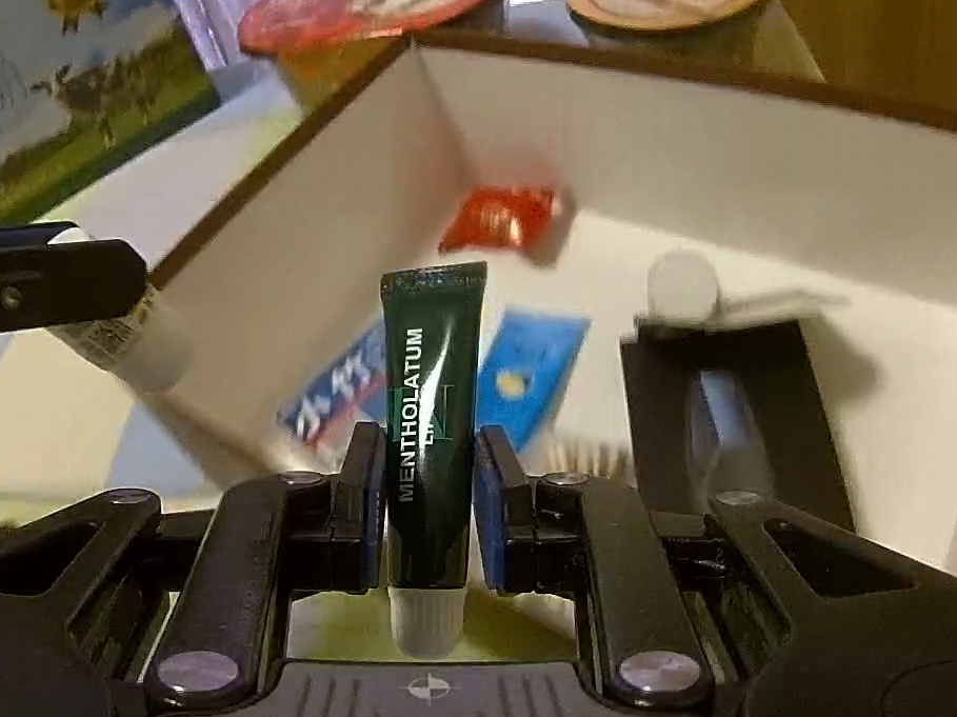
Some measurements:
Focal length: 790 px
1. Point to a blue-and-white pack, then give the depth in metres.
[336, 397], 0.369 m
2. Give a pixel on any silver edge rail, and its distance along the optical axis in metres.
I can't spot any silver edge rail.
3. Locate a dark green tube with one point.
[434, 412]
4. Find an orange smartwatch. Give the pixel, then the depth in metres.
I don't see an orange smartwatch.
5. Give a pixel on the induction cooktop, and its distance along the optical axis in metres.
The camera can't see the induction cooktop from here.
